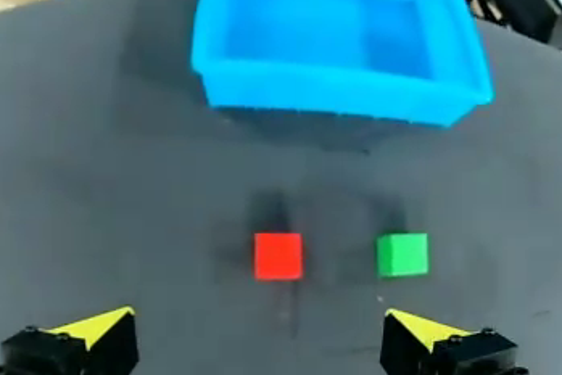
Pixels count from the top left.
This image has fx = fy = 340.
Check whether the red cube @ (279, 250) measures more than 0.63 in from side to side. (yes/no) Yes
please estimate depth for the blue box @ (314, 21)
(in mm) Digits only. 298
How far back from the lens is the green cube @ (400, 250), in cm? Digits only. 22.9
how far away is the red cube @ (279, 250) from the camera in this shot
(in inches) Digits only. 8.9
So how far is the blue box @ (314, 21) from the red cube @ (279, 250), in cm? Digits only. 21.9
